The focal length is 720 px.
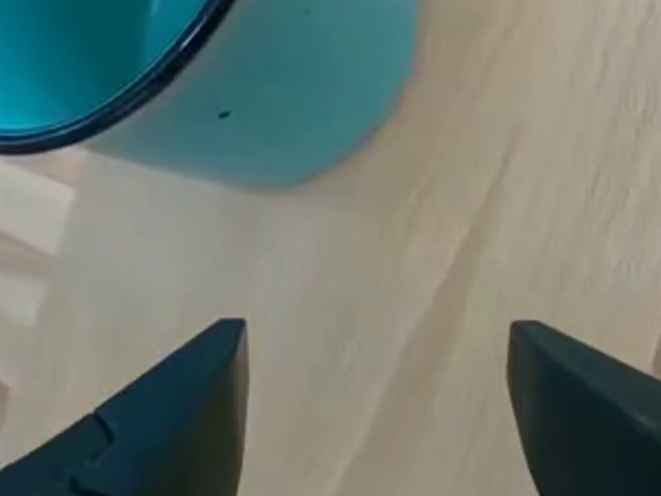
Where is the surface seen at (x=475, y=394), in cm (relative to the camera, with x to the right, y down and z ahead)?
(3.8, 3.9, 19.3)

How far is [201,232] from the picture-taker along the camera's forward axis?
0.236 metres

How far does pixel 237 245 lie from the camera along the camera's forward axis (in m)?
0.230

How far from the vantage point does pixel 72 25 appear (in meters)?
0.209

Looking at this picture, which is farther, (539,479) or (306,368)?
(306,368)

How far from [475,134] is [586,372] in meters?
0.121

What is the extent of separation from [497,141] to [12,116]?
0.401 feet

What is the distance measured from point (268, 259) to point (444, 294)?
0.187 ft

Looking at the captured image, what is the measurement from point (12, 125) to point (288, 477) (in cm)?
12.4

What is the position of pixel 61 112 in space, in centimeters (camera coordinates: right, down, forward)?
(-7.0, -3.5, 18.8)

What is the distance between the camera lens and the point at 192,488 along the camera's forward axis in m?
0.073

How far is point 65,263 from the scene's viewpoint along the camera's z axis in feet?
0.851

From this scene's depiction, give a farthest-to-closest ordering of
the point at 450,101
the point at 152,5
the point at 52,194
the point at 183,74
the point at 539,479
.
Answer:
1. the point at 52,194
2. the point at 152,5
3. the point at 450,101
4. the point at 183,74
5. the point at 539,479

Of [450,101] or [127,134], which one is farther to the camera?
[450,101]

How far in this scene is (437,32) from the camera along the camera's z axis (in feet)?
0.679

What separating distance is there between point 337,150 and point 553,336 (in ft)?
0.382

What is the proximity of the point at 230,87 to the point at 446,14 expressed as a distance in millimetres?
89

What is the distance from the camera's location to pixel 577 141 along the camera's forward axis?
187 millimetres

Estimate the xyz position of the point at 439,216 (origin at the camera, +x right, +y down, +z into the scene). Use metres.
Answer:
(0.030, -0.009, 0.202)

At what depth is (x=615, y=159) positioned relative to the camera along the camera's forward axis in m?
0.183

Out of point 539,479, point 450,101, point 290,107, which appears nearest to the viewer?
point 539,479

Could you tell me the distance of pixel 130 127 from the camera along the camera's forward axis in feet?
0.445

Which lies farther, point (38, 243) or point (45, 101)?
point (38, 243)
